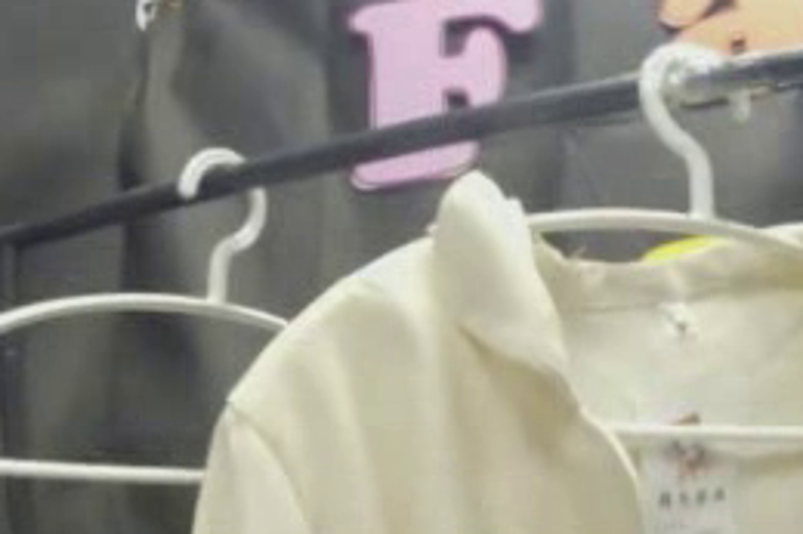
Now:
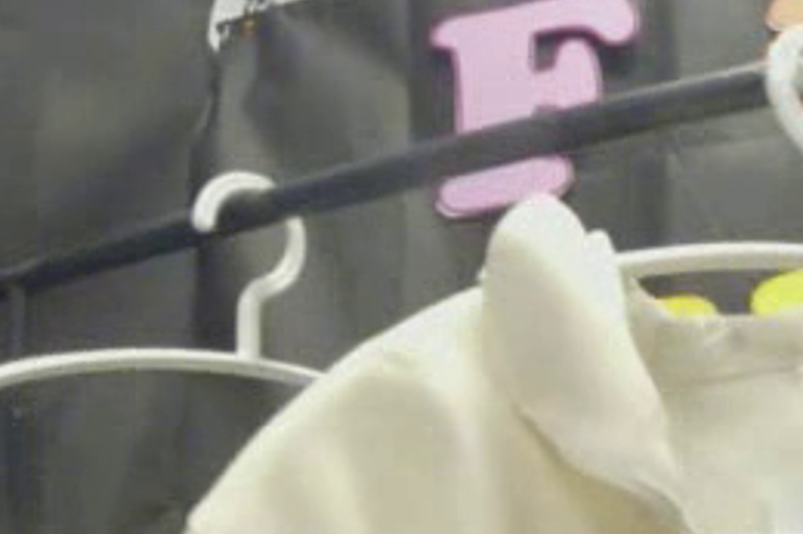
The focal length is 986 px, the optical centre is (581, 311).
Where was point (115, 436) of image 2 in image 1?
[65, 388]
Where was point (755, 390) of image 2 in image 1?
[626, 319]
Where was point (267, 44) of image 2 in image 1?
[192, 25]
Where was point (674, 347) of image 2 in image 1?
[567, 285]
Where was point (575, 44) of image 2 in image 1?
[482, 32]
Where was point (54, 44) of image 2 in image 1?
[0, 25]
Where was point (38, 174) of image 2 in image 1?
out of view
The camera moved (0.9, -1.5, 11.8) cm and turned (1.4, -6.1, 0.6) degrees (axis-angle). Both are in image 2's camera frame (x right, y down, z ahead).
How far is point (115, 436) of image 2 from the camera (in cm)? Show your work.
Same point in image 1: (65, 388)
Lens distortion: too large to triangulate
Depth ≈ 110.5 cm
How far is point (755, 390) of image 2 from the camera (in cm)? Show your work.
Same point in image 1: (626, 319)
Lens distortion: too large to triangulate
Depth ≈ 33.5 cm
